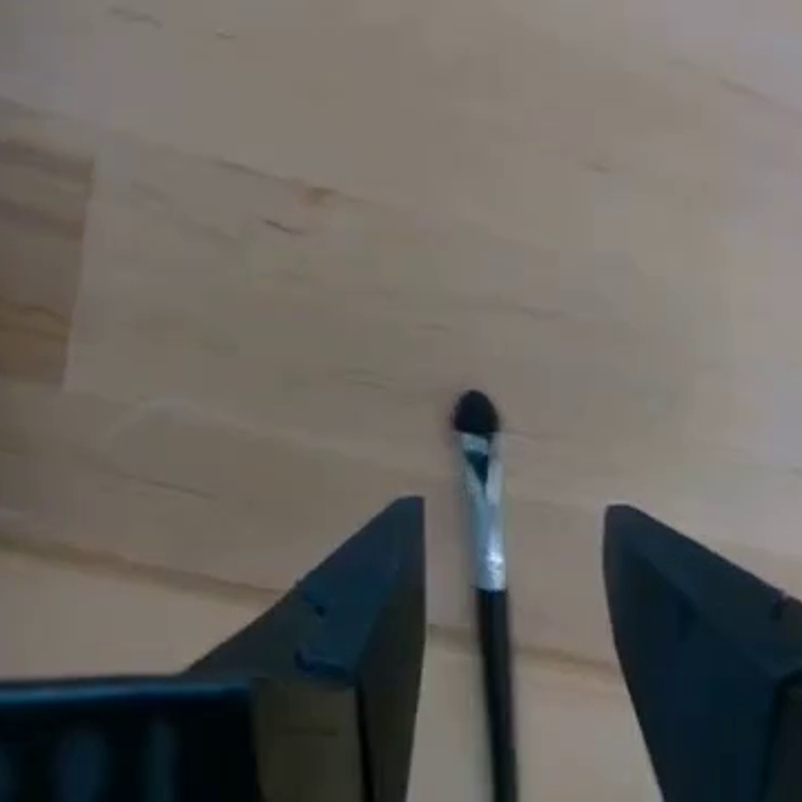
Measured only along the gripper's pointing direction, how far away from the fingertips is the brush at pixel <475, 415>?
2.3 cm more.

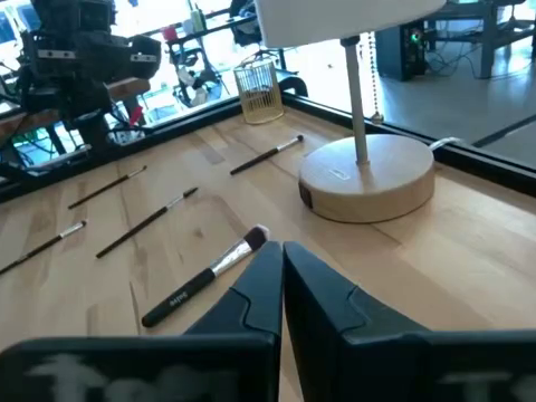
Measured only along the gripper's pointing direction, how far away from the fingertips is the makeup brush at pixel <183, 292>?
17.3 cm more.

